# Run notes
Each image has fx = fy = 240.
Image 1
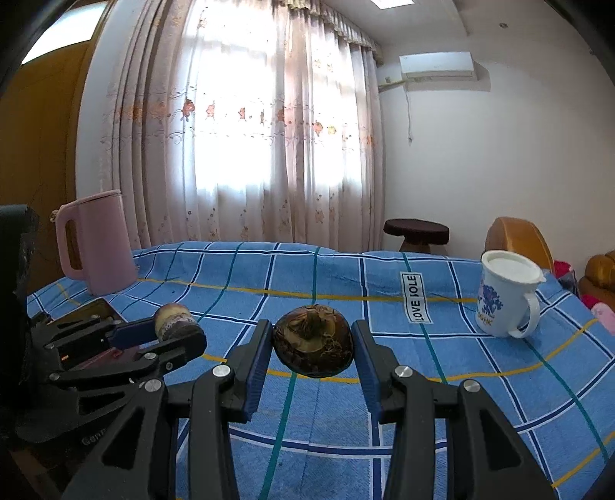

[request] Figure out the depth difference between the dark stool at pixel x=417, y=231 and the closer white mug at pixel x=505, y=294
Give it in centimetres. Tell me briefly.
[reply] Just about 158.6 centimeters.
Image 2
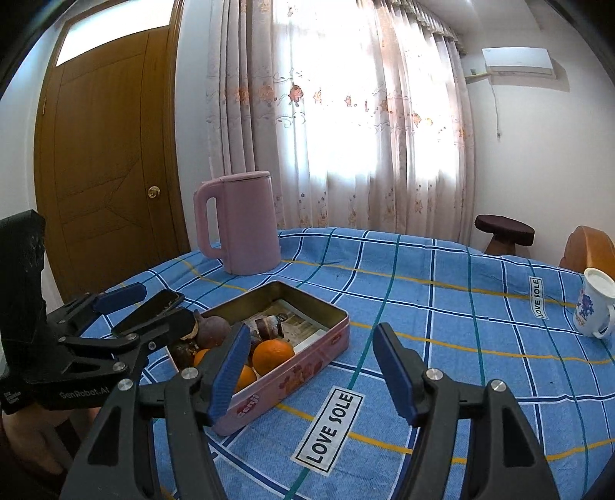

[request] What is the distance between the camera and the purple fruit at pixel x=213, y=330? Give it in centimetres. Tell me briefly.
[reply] Approximately 26.2 centimeters.
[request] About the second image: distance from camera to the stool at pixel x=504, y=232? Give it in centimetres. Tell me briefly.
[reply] Roughly 145.1 centimeters.
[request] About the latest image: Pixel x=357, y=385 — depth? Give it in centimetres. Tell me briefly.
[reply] 22.8 centimeters.
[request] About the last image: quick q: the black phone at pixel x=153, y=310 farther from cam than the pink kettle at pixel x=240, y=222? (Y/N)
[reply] N
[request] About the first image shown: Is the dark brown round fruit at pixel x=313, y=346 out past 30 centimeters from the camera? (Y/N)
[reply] N
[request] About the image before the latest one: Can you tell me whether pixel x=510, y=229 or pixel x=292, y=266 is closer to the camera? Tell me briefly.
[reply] Pixel x=292, y=266 is in front.
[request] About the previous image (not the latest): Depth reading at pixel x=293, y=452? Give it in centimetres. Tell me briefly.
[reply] Its depth is about 13.6 centimeters.
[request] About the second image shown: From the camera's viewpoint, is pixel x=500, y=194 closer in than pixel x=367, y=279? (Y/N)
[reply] N
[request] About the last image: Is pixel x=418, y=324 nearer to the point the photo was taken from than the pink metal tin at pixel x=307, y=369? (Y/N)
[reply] N
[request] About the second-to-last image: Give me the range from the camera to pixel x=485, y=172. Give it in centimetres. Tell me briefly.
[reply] Roughly 165.3 centimeters.
